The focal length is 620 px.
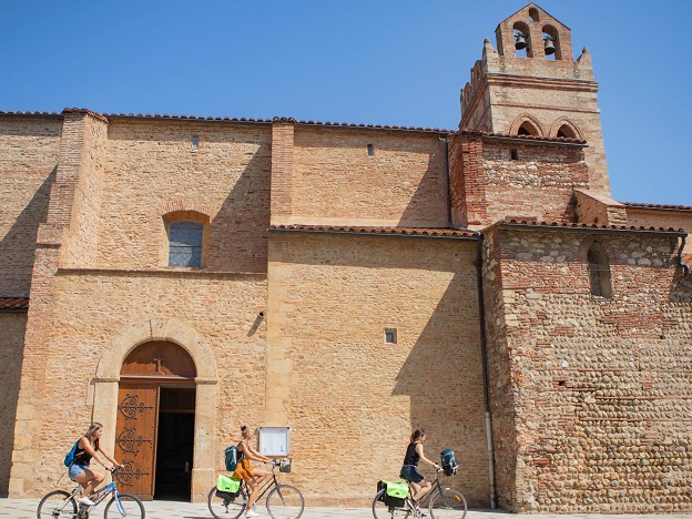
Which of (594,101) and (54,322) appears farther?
(594,101)

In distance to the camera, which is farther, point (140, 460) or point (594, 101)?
point (594, 101)

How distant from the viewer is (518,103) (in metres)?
24.6

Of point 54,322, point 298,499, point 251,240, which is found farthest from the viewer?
point 251,240

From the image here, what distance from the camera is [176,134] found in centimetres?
1614

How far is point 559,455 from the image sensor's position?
11800 mm

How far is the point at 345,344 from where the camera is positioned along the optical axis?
1302cm

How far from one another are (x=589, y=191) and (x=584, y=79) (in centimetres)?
1094

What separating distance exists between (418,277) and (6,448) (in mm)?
9128

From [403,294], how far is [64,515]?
7.85 m

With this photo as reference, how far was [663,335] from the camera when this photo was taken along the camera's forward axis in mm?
13030

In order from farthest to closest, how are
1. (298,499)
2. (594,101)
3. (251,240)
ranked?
(594,101), (251,240), (298,499)

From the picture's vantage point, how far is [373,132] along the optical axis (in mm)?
16924

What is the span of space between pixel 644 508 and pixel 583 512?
4.01ft

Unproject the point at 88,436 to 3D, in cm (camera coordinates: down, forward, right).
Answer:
(233, 816, -339)

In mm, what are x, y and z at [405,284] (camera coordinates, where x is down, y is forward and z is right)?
(544, 13653, 1291)

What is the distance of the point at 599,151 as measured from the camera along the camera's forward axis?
23.9 meters

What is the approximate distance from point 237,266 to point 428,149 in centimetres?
619

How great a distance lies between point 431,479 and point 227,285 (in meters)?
5.77

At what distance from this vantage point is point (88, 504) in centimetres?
779

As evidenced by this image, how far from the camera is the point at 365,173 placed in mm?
16670

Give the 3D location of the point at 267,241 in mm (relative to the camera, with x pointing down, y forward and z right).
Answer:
(-428, 14600, -1833)

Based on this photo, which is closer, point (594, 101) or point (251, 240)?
point (251, 240)
